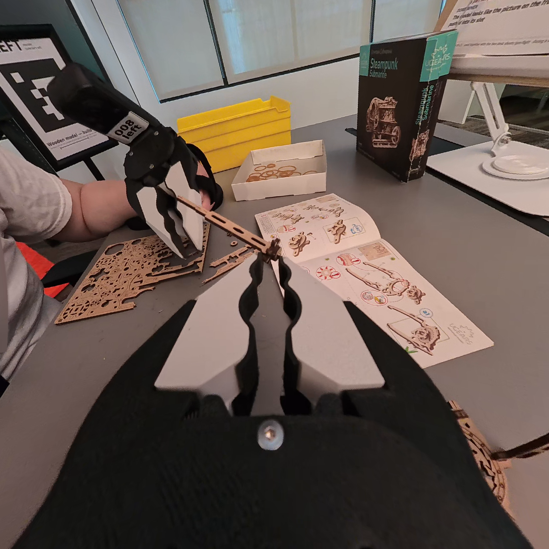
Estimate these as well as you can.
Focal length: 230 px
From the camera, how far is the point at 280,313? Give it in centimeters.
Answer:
23.5
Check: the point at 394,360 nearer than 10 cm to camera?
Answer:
Yes.
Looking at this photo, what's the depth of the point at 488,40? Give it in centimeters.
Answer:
27.1
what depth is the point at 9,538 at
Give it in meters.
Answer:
0.145
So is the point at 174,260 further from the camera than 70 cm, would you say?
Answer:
No.
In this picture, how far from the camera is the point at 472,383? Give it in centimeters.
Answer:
16.3
